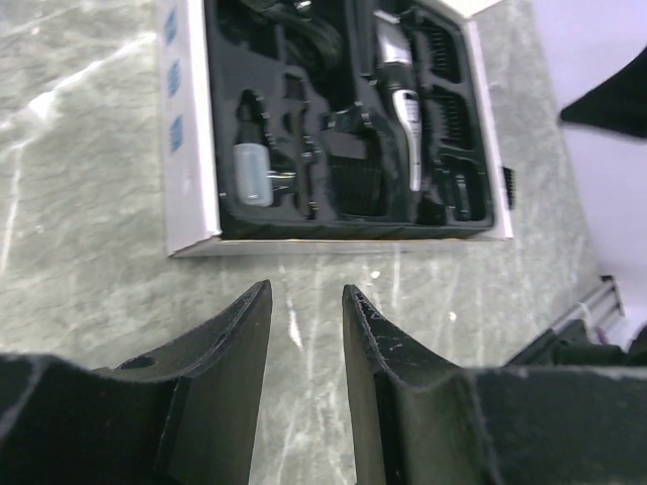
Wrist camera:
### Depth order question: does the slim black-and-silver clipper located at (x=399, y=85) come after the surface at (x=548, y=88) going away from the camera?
no

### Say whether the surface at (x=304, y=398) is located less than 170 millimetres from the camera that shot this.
no

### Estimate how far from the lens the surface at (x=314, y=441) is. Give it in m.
It's 0.256 metres away.

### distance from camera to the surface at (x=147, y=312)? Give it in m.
It's roughly 0.206 metres from the lens.

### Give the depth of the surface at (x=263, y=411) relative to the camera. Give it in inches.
It's roughly 9.3 inches from the lens.

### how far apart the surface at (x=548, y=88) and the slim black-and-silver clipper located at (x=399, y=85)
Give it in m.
0.481 metres or so.

